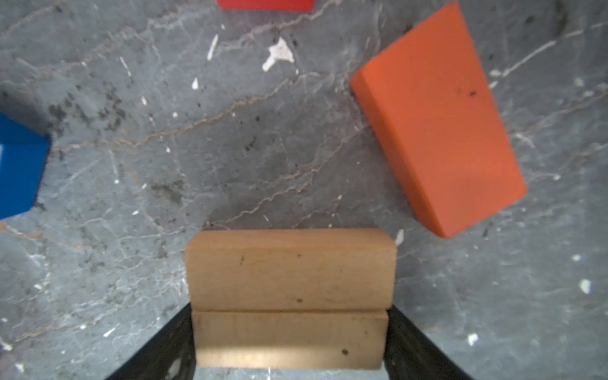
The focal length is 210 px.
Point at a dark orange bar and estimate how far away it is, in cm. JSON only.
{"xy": [437, 121], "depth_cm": 6.4}
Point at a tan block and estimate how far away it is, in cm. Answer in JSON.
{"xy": [290, 338], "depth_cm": 8.0}
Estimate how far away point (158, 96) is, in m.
0.077
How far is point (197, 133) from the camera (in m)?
0.080
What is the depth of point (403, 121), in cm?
6.4
